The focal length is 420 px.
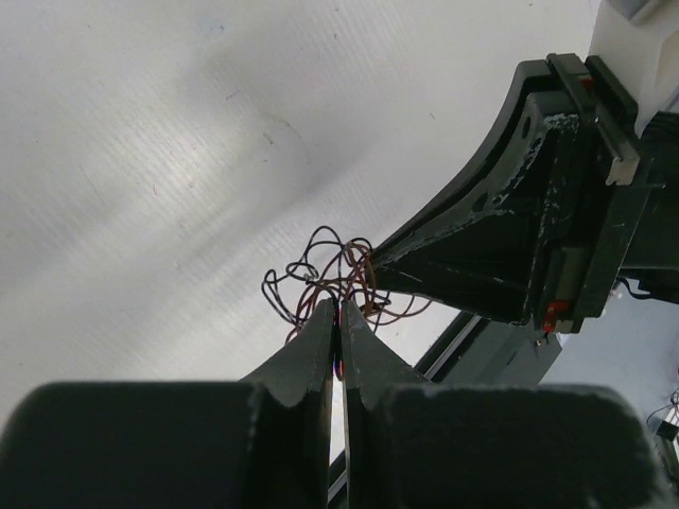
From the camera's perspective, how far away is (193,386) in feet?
0.111

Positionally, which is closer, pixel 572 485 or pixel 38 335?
pixel 572 485

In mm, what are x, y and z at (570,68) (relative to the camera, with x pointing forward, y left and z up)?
(151, -83, 70)

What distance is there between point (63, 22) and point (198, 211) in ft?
0.368

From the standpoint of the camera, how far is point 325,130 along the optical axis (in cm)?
28.7

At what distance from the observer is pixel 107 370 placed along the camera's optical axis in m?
0.241

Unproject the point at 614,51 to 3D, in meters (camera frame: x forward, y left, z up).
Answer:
(0.140, -0.093, 0.071)

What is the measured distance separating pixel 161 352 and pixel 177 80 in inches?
6.35

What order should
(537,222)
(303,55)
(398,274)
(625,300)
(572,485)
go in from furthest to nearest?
1. (625,300)
2. (303,55)
3. (398,274)
4. (537,222)
5. (572,485)

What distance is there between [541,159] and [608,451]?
0.427ft

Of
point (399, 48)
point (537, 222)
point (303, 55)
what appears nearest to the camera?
point (537, 222)

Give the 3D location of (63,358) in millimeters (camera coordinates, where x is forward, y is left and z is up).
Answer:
(228, 155, -54)

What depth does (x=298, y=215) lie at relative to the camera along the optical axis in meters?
0.288

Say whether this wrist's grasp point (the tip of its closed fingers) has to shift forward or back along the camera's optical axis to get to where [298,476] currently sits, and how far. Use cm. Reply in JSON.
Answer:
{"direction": "back", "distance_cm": 8.8}

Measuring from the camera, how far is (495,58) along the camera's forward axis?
1.182 feet

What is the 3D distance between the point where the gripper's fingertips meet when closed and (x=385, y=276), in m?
0.065

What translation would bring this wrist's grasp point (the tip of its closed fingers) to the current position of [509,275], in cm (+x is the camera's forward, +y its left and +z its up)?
(3.5, -7.6, 1.1)

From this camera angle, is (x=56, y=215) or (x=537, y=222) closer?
(x=537, y=222)

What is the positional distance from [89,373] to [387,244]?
0.607 ft

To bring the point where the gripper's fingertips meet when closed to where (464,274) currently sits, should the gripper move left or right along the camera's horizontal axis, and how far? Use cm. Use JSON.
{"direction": "right", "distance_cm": 5.7}

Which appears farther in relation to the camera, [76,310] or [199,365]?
[199,365]

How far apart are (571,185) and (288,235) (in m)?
0.186

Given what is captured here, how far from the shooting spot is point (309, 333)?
10.8cm

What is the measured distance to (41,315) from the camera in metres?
0.219

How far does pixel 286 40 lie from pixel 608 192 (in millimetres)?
212

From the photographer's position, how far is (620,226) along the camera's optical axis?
137mm

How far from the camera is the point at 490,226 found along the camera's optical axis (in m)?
0.173
